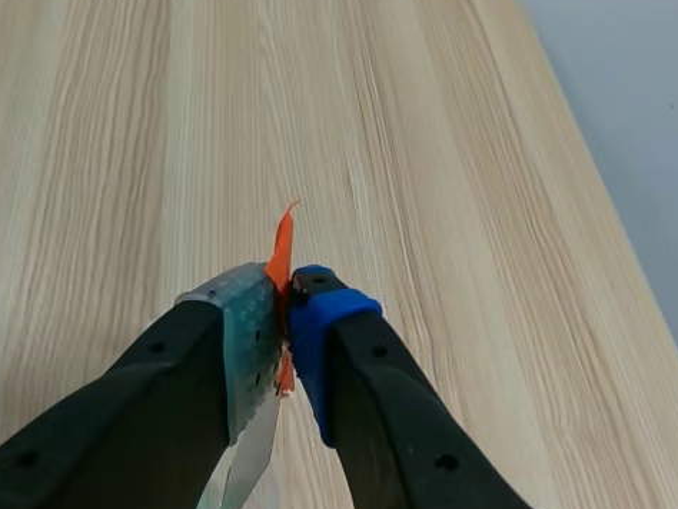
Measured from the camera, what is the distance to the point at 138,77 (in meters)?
0.438

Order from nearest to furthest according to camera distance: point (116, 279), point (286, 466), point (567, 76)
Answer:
point (286, 466) → point (116, 279) → point (567, 76)

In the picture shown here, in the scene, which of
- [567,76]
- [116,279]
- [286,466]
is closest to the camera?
[286,466]

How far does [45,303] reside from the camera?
1.068ft

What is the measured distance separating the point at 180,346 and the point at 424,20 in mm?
568

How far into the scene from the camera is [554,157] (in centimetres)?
52.5

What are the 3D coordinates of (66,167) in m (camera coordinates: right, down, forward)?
(-0.184, -0.059, 0.379)

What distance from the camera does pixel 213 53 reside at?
0.475 metres

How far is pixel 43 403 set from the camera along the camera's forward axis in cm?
29.6

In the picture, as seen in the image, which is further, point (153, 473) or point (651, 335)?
point (651, 335)

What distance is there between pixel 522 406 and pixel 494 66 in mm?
358

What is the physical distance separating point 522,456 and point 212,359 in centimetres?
31.4

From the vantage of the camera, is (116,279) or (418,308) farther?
(418,308)

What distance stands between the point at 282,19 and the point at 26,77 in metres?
0.227

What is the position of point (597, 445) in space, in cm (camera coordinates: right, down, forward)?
(17.6, 13.0, 37.4)

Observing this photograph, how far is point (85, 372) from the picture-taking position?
311 mm

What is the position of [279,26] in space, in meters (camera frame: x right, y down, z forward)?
(-0.054, -0.208, 0.517)

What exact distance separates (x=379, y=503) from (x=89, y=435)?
0.123 feet

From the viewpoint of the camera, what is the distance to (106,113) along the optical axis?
1.351ft

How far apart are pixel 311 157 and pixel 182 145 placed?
97mm

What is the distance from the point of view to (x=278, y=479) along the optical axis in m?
0.307

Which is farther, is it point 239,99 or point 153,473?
point 239,99

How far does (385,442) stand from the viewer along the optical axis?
7.0 centimetres
